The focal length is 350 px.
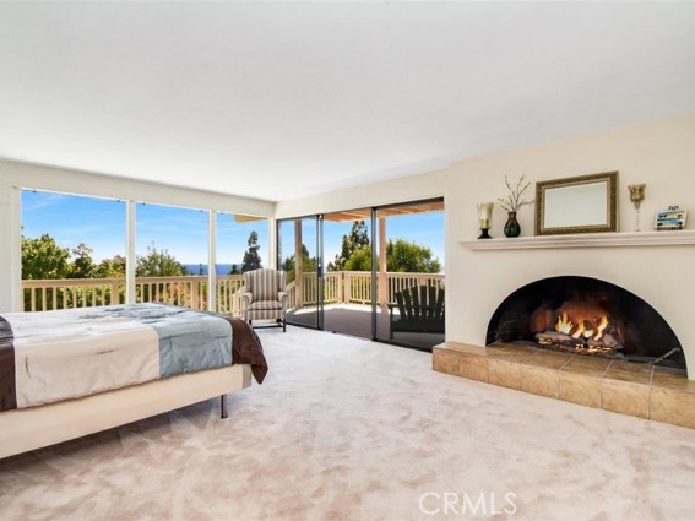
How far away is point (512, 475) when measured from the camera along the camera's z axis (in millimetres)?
1873

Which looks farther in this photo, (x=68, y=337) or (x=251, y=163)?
(x=251, y=163)

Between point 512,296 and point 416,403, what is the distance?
1662 mm

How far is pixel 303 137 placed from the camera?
3.19 m

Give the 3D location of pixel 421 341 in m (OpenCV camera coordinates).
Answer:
(0.99, 1.09, 4.69)

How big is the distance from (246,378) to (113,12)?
7.68 ft

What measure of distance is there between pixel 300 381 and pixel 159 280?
3666 mm

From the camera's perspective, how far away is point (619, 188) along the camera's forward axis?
2.98 metres

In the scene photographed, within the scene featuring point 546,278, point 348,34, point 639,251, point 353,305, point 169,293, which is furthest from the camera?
point 353,305

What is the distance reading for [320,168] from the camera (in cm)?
426

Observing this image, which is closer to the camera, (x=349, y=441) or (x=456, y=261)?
(x=349, y=441)

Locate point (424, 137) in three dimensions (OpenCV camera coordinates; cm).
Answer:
(71, -113, 321)

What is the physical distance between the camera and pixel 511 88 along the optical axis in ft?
7.56

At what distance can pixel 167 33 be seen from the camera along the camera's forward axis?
1.70 m

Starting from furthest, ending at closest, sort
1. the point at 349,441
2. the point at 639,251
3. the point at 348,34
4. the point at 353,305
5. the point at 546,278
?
the point at 353,305
the point at 546,278
the point at 639,251
the point at 349,441
the point at 348,34

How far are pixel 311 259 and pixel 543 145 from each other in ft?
12.4

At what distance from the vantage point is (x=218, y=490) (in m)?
1.71

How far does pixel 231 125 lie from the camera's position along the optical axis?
2890 mm

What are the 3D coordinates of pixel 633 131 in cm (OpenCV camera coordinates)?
(237, -107, 293)

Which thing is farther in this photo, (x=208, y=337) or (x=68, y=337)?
(x=208, y=337)

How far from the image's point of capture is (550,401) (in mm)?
2881

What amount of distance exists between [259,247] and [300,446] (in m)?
5.16

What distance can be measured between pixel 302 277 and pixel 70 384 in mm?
4406
